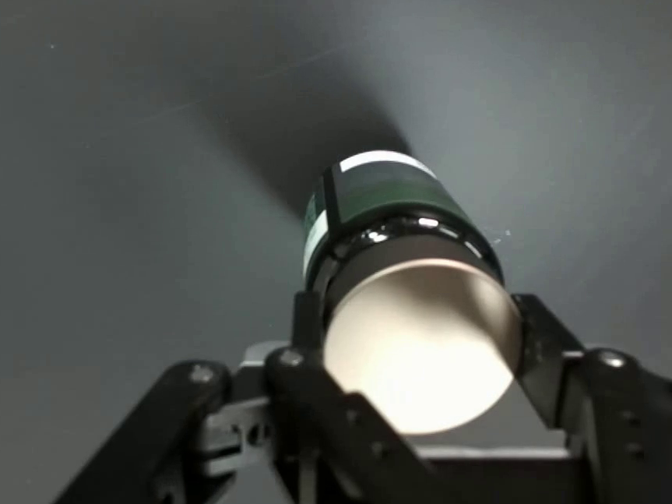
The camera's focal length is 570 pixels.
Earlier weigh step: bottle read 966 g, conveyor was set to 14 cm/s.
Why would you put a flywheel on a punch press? It stores energy between strokes and releases it during the punch, so a smaller motor can do the job.
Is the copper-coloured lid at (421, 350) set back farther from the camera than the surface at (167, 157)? no
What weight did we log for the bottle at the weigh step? 966 g
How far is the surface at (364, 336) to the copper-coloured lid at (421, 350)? about 17 millimeters
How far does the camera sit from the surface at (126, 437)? about 95 millimeters
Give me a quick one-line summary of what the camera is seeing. A black gripper is around the capped end of a dark bottle with a green and white label, over a plain dark grey surface.
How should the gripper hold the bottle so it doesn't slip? Grip evenly on opposite sides, moderate force.
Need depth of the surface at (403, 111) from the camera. about 268 millimeters
